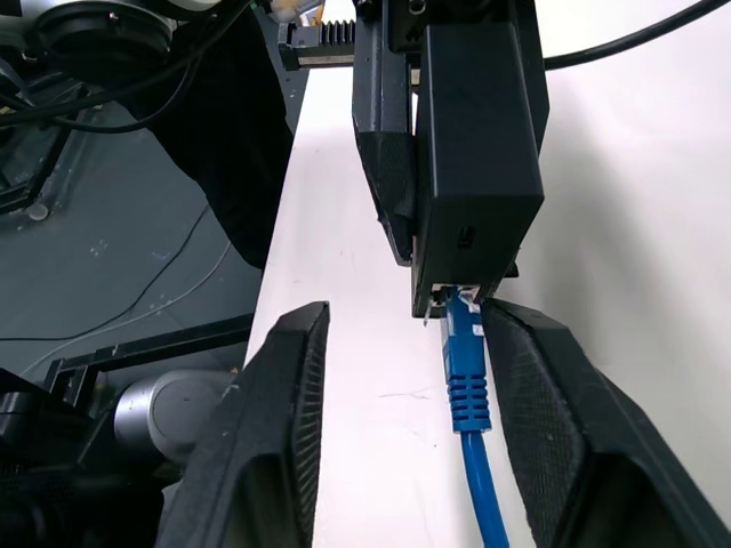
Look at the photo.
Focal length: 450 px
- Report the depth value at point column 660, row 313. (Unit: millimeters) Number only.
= 206
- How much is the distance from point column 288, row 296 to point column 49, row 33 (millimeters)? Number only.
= 174
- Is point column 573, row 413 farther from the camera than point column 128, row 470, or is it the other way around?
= point column 128, row 470
